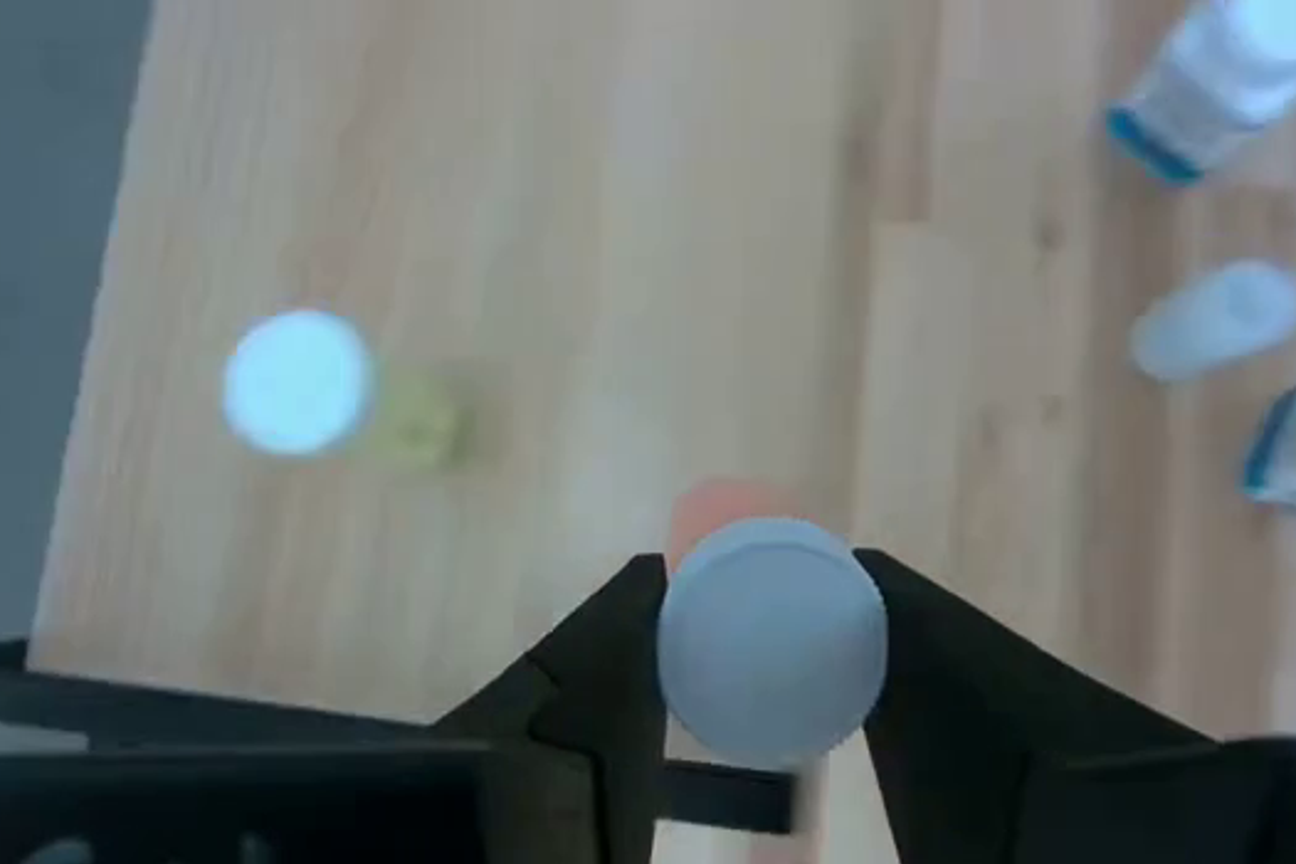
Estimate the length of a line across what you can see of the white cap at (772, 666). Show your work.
Physical size ≈ 2.8 cm
Opposite edges: (772, 519), (772, 768)
Apparent size = 768 - 519 = 249 px
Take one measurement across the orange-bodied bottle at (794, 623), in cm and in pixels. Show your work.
Physical size ≈ 2.5 cm
Opposite edges: (660, 623), (884, 623)
Apparent size = 884 - 660 = 224 px
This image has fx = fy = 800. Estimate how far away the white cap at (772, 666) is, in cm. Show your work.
Distance = focal length × physical size / apparent size = 800 × 2.8 / 249 = 9.0 cm
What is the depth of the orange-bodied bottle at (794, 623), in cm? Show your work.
Distance = focal length × physical size / apparent size = 800 × 2.5 / 224 = 8.9 cm
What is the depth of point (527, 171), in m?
0.210
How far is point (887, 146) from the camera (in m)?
0.357
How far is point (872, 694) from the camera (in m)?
0.088
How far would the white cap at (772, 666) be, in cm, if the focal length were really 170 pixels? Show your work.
Distance = focal length × physical size / apparent size = 170 × 2.8 / 249 = 1.9 cm
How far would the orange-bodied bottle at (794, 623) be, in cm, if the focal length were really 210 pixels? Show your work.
Distance = focal length × physical size / apparent size = 210 × 2.5 / 224 = 2.3 cm
